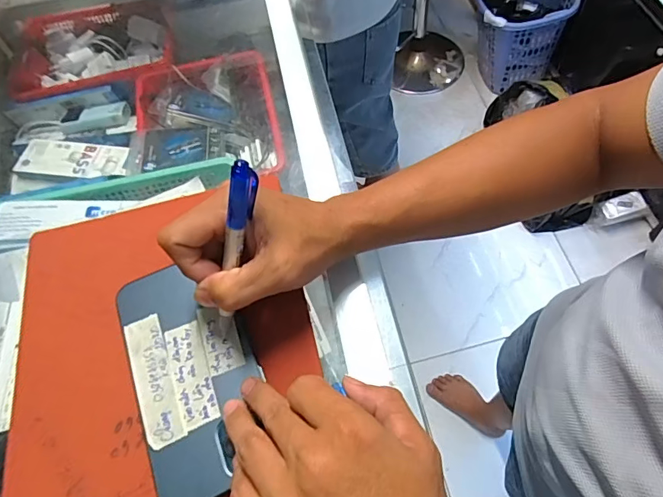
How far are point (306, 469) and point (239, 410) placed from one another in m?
0.086

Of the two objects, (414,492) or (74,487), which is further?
(74,487)

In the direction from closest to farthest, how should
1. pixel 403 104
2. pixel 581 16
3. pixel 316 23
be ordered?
1. pixel 316 23
2. pixel 581 16
3. pixel 403 104

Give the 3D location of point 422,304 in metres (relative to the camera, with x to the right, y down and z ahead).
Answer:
(0.278, 0.167, 1.387)

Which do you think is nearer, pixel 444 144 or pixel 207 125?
pixel 207 125

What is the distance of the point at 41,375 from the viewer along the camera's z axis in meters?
0.336

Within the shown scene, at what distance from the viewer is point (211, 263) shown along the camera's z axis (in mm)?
293

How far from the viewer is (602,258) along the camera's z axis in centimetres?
135.1

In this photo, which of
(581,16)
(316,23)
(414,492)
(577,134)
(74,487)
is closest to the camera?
(414,492)

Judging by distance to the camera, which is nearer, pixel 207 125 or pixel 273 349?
pixel 273 349

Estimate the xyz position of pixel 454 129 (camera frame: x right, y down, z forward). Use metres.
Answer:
(0.478, -0.462, 1.736)

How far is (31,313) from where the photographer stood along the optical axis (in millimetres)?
357

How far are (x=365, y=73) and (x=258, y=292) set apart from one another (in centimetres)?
70.7

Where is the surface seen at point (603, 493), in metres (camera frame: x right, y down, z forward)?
(0.180, 0.161, 0.296)

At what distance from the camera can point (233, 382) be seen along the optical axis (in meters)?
0.309

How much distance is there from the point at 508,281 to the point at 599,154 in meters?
1.120

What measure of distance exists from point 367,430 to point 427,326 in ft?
3.929

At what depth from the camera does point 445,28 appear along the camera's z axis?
1874mm

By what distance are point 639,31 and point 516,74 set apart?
0.435 metres

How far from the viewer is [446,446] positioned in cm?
124.7

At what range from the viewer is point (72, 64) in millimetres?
795

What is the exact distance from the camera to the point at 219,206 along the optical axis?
0.279 metres

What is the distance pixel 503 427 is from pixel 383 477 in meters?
1.058
